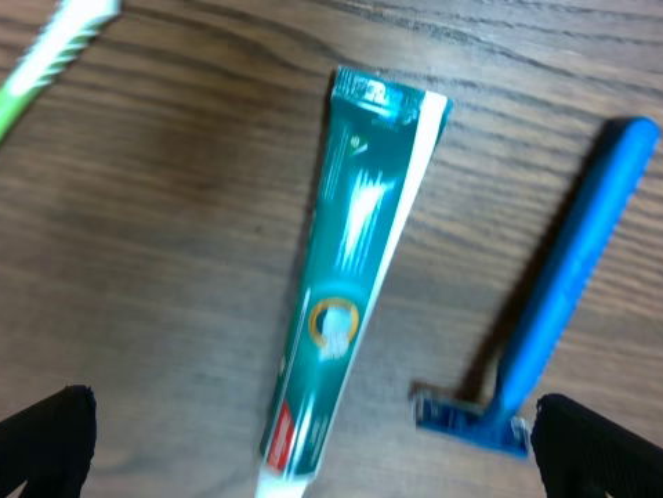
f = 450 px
A string stretched from point column 220, row 148 to point column 623, row 195 would measure 4.5 inches.
The vector from point column 166, row 372 to point column 361, row 270 has a length of 3.2 inches.
Point column 220, row 148 has a depth from the camera of 5.2 inches.
The estimated distance from point column 123, row 430 to point column 506, row 433 is 5.4 inches.
Measured from the camera, point column 506, row 433 sits behind point column 361, row 270 by 1.0 inches.
Comparing point column 623, row 195 with point column 166, row 372, the object at greater depth is point column 166, row 372.
From where the picture was taken, point column 120, row 305 is about 5.8 inches away.
